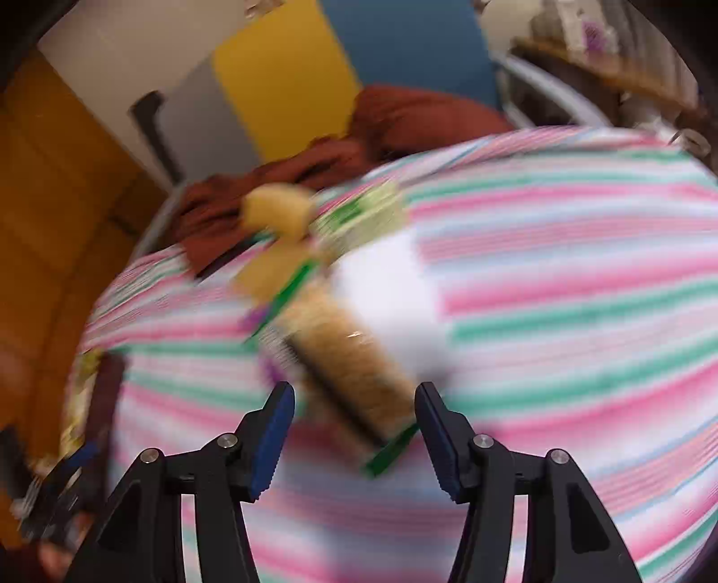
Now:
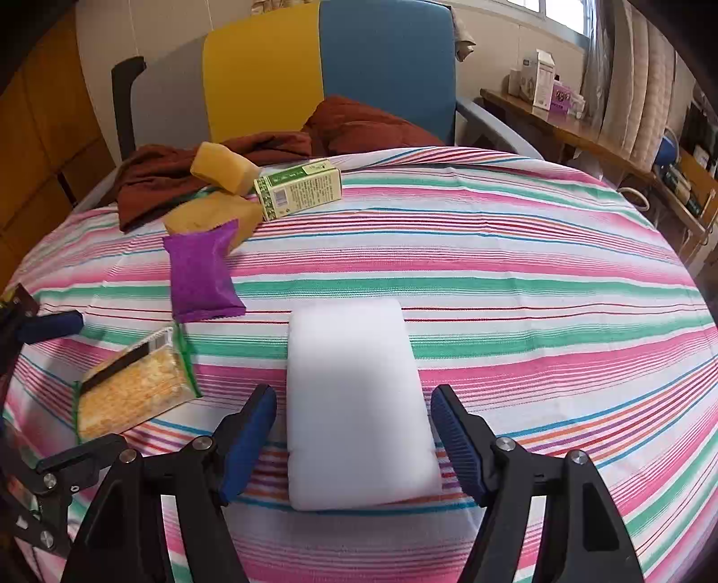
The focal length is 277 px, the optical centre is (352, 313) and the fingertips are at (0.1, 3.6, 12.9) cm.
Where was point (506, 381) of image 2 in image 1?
[578, 429]
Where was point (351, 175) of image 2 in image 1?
[414, 188]
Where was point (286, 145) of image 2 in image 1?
[338, 167]
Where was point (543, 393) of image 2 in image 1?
[610, 437]
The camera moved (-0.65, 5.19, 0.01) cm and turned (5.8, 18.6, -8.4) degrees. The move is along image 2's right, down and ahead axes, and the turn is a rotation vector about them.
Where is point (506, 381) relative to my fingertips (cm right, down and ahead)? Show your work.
Same point in image 1: (578, 429)
Lens distortion: too large to triangulate
Depth by eye: about 12.6 cm
Right of the camera: about 8.1 cm
Down from the camera: about 3.6 cm
Offset = (right, down, depth) - fingertips = (8.1, 3.6, 12.6) - (0.1, 3.6, 12.9) = (8.0, 0.0, -0.3) cm
Would the fingertips close on that exact spot? no
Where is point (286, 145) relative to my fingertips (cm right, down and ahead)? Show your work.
Same point in image 1: (338, 167)
Lens distortion: too large to triangulate
Depth by eye: about 25.9 cm
Right of the camera: about -7.3 cm
Down from the camera: about -18.5 cm
Offset = (right, down, depth) - fingertips = (-7.3, -18.5, 25.9) - (0.1, 3.6, 12.9) = (-7.4, -22.1, 13.0) cm
Would the fingertips close on that exact spot? no
